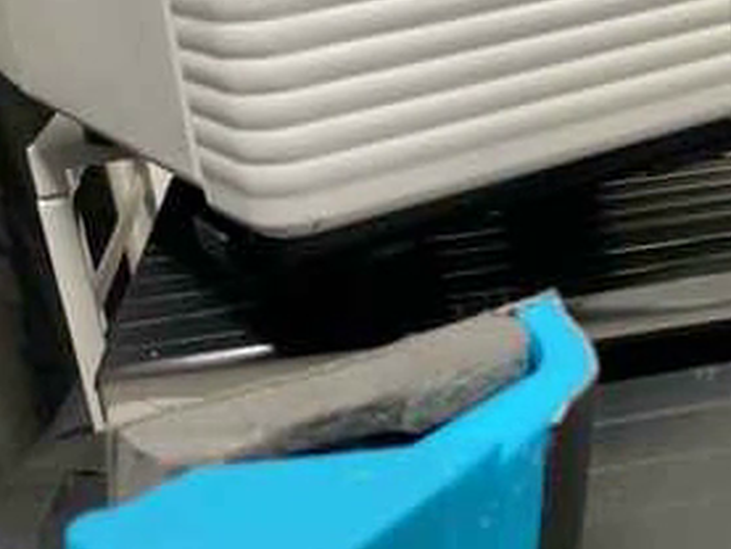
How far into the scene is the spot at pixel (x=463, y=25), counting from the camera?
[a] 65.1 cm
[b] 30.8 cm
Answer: b
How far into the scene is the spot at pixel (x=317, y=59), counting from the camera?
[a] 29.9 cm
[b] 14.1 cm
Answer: a
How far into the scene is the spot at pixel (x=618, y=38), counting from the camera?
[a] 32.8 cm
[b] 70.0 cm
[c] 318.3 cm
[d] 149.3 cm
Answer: a
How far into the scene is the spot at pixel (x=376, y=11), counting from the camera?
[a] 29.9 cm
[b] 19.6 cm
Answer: a
